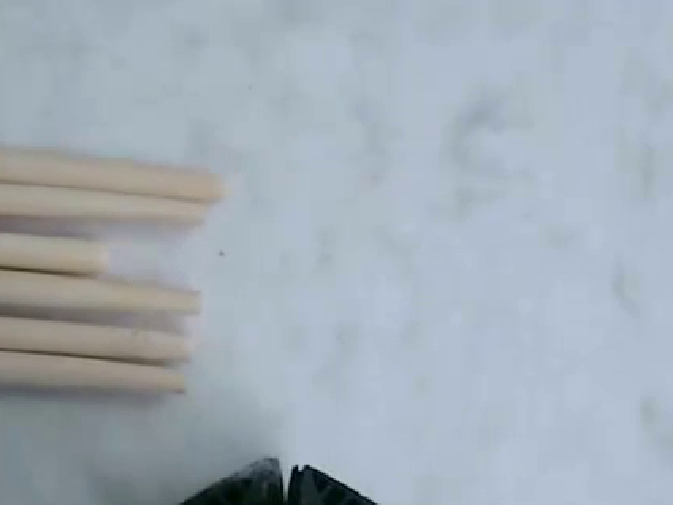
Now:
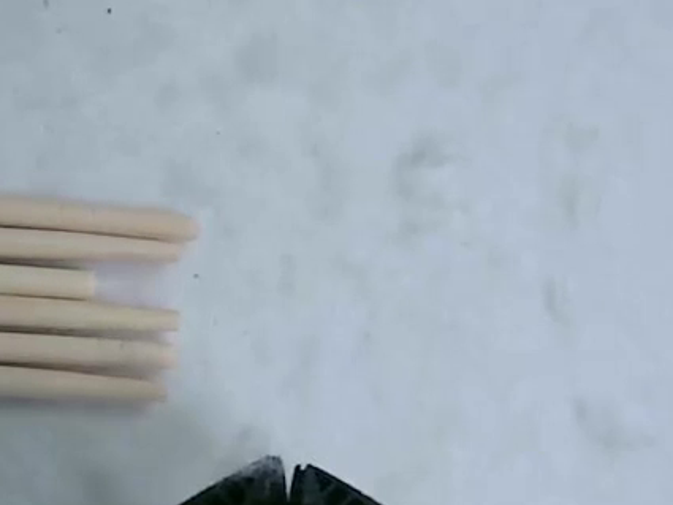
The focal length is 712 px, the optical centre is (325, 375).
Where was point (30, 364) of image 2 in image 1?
[33, 347]
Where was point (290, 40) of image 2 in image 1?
out of view
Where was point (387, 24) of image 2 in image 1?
out of view
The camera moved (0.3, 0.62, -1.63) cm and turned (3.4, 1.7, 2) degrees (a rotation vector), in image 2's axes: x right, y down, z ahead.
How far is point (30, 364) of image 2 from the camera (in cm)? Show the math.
Match in image 1: (33, 347)
Lens distortion: small
Without the rotation = (33, 347) rotated by (-3.4, -1.7, -2) degrees = (8, 400)
Shift in y = 400 - 364 = 36 px
Pixels from centre = 400 - 375 = 25 px
Depth = (focal length * move down - pixels from centre * move ahead) / shift = (712 * 0.62 - 25 * (-1.63)) / 36 = (441.44 - (-40.75)) / 36 = 482.19 / 36 = 13.4 cm
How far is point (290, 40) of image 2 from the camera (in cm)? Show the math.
Match in image 1: out of view, so can't triangulate
Depth ≈ 16.0 cm
